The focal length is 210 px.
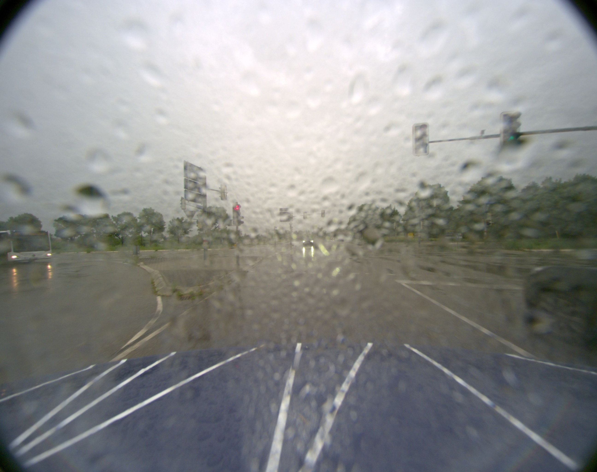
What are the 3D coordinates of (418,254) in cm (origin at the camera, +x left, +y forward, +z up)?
(-1816, 3203, -242)

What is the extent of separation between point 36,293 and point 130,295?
12.4ft

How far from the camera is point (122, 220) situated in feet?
174

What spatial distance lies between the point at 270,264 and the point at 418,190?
46753mm

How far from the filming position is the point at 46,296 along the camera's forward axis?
265 inches

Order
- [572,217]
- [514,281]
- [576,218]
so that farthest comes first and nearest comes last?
[576,218] > [572,217] > [514,281]

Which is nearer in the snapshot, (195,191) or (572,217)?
(195,191)

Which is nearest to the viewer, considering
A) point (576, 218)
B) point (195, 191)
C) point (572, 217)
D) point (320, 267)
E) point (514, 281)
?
point (514, 281)

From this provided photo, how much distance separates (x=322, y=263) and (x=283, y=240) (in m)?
59.9

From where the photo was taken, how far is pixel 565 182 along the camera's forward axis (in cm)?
3413

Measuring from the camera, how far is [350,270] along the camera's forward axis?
32.0 ft

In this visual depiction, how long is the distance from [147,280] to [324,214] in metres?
32.3

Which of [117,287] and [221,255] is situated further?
[221,255]

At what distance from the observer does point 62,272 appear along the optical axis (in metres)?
12.5

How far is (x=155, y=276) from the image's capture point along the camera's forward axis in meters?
8.90

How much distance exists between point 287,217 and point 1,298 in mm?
34061

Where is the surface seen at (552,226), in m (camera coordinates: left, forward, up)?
(-46.54, 38.57, 2.18)

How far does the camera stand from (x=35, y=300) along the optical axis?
6.42 meters

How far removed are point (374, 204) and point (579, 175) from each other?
36.9 m

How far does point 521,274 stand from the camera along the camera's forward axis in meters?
8.37

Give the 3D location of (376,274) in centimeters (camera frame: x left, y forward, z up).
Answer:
(-324, 882, -150)

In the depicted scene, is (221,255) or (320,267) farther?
(221,255)

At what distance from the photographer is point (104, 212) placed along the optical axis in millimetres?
57739
